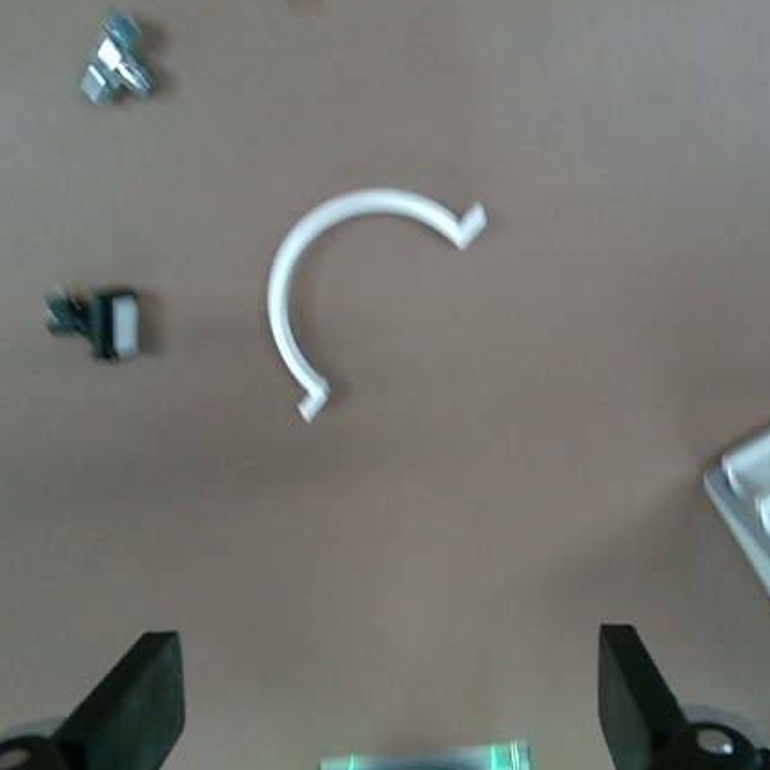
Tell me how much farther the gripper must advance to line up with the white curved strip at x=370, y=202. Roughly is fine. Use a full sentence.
The gripper's remaining advance to be level with the white curved strip at x=370, y=202 is 0.34 m.
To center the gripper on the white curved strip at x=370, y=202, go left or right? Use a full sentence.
To bring the tool in line with the white curved strip at x=370, y=202, nudge it left.
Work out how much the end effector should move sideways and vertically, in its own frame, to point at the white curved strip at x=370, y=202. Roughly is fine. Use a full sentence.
To line the gripper up with the white curved strip at x=370, y=202 in its own frame, it should move 0.04 m left and 0.15 m up.
